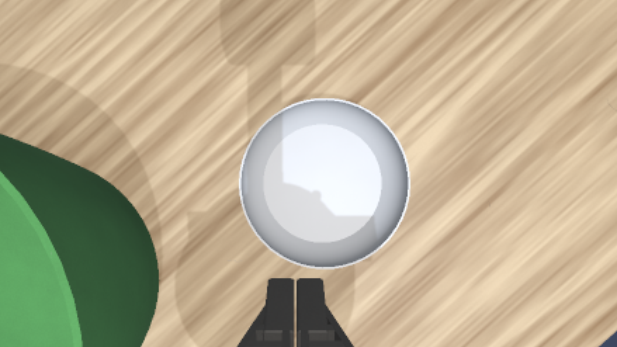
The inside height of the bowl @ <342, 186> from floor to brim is 18 mm.
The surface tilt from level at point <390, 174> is 49°.
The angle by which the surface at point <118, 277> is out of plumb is 8°.
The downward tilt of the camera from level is 88°.
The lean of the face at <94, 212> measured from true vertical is 8°.
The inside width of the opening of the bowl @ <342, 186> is 89 mm.
